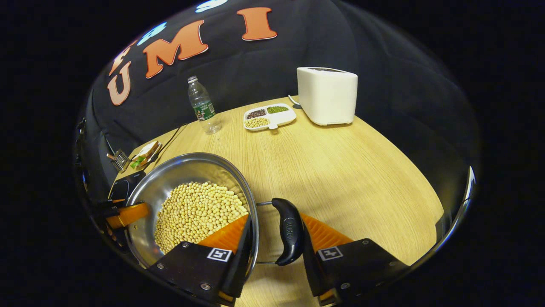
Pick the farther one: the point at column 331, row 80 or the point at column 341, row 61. The point at column 341, row 61
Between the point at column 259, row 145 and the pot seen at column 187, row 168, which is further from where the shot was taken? The point at column 259, row 145
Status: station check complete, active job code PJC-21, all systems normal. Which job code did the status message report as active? Job code PJC-21.
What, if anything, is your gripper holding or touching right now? My gripper appears to be at the black handle of the metal pot, with a finger on either side of it.
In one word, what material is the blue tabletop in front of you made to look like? Wood, though it's light tan rather than blue.
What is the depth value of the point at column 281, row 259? 77 mm
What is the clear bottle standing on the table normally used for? Holding drinking water.
